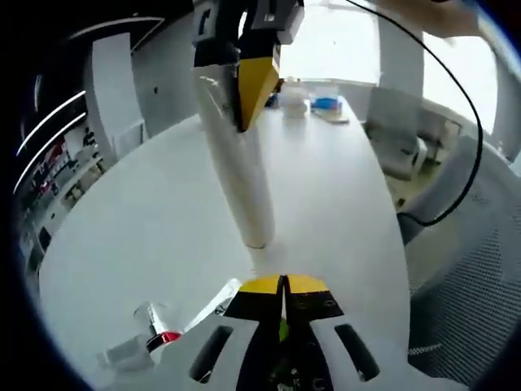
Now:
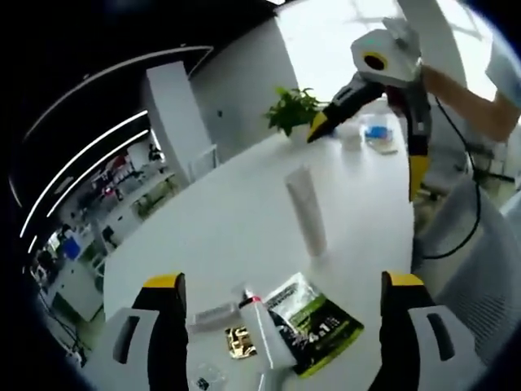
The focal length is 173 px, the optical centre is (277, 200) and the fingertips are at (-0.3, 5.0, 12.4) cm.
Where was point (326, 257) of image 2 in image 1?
[275, 248]
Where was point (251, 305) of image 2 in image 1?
[159, 350]
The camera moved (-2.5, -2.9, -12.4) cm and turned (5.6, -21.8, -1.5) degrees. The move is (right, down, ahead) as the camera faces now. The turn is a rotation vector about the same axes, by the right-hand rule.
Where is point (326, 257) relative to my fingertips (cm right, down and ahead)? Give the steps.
In image 1: (275, 248)
Lens distortion: too large to triangulate
Depth ≈ 31.0 cm
Right of the camera ≈ 9.3 cm
Down from the camera ≈ 10.9 cm
Offset = (right, down, depth) − fingertips = (9.3, 10.9, 31.0) − (-0.3, 5.0, 12.4) = (9.6, 5.9, 18.6) cm
Would the fingertips close on that exact spot? no
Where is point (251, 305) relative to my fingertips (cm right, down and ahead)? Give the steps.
In image 1: (159, 350)
Lens distortion: too large to triangulate
Depth ≈ 22.8 cm
Right of the camera ≈ -4.0 cm
Down from the camera ≈ 16.1 cm
Offset = (right, down, depth) − fingertips = (-4.0, 16.1, 22.8) − (-0.3, 5.0, 12.4) = (-3.7, 11.1, 10.4) cm
Would the fingertips close on that exact spot? no
